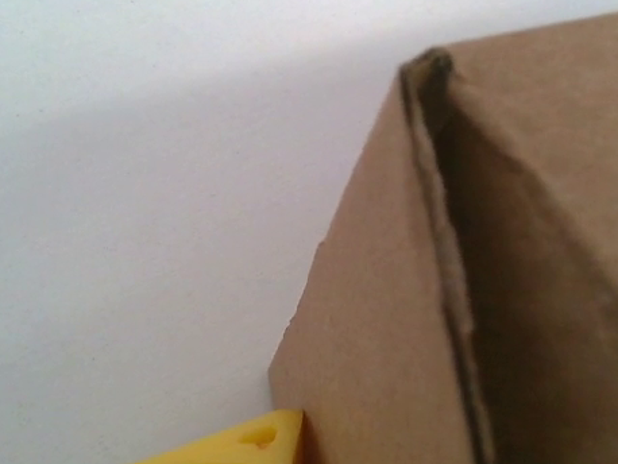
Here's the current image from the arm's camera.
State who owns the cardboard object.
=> The photo doesn't show who owns it, so I can't tell.
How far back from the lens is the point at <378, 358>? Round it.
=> 6 centimeters
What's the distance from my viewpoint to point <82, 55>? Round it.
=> 15 centimeters
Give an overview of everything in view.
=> A brown cardboard object, which looks like a box with folded edges, fills the right side of the view. Behind it is a plain white surface with soft shading. A bit of something yellow with a small hole or recess in it pokes in at the bottom edge.
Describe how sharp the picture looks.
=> Somewhat soft and blurry.
